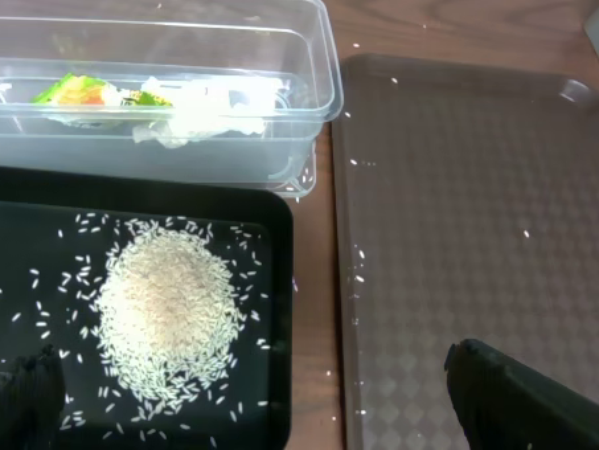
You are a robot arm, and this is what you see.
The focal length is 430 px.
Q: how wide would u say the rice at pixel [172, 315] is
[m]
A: Around 0.104 meters.
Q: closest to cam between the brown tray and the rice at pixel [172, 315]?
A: The rice.
